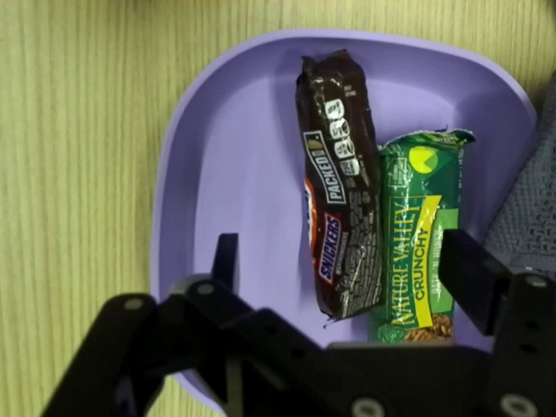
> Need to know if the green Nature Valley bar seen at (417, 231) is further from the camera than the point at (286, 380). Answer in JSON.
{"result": true}
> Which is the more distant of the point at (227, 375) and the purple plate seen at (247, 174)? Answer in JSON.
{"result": "purple plate seen at (247, 174)"}
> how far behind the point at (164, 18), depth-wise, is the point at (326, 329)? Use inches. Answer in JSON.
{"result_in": 1.8}
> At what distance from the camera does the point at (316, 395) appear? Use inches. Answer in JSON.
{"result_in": 2.9}
